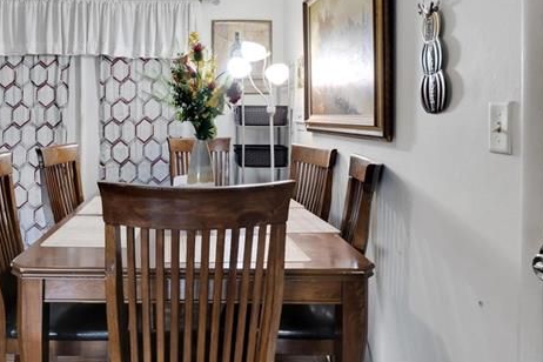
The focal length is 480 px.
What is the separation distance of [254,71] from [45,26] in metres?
1.68

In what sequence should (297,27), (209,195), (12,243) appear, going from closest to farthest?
(209,195) → (12,243) → (297,27)

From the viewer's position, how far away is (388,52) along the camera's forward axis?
1.77 meters

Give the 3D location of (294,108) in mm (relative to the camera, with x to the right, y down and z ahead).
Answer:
(140, -540, 3484)

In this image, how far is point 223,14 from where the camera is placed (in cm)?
365

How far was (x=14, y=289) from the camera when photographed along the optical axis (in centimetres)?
175

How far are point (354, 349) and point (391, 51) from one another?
0.99 meters

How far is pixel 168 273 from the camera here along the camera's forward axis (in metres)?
1.35

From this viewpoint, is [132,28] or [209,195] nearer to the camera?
[209,195]

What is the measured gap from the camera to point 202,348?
129 centimetres

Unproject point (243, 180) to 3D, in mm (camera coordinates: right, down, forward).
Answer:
(-237, -30, 3706)

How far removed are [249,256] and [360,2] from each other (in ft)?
4.11

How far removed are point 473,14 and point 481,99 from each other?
8.8 inches

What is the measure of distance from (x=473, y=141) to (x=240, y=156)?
7.98 ft

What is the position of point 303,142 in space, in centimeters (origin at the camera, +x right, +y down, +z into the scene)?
(19, -28, 327)

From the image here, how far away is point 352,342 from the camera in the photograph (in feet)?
5.14

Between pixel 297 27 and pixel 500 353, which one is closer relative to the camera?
pixel 500 353

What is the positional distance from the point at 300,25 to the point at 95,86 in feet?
5.43

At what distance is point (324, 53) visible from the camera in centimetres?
253

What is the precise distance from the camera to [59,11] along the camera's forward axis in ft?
11.0

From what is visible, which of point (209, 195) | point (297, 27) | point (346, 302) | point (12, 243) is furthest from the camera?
point (297, 27)

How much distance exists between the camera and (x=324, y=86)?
2.58 metres

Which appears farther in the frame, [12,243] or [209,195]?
[12,243]
